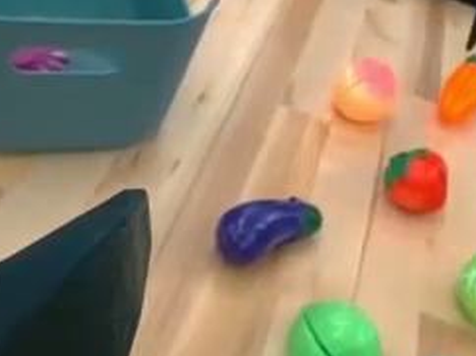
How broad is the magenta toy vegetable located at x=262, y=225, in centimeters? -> around 3.0cm
